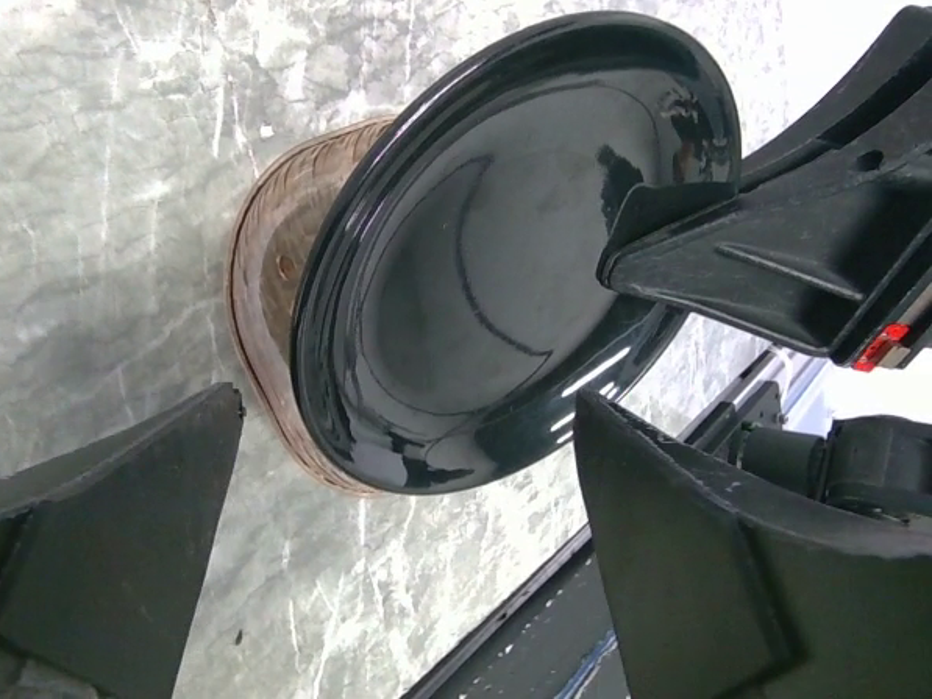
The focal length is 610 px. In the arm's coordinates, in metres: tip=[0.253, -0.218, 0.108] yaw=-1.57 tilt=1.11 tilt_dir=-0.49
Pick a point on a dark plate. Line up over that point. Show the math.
Dark plate: pixel (455, 317)
Spot straight below the gripper: (360, 396)
Error right in the picture ≈ 0.029 m
Error up in the picture ≈ 0.022 m
Picture right, in the arm's axes = (cos(yaw), sin(yaw)) = (cos(-1.57), sin(-1.57)) = (0.001, -1.000)
Picture up, in the arm's axes = (-sin(yaw), cos(yaw)) = (1.000, 0.001)
Move = error right * picture right + error up * picture up = 0.029 * (0.001, -1.000) + 0.022 * (1.000, 0.001) = (0.022, -0.029) m
New position = tip + move = (0.253, -0.218) + (0.022, -0.029) = (0.275, -0.247) m
Distance to move = sqrt(0.022^2 + (-0.029)^2) = 0.036 m
Lined up to begin with (within 0.02 m)? 0.036 >= 0.02, so no
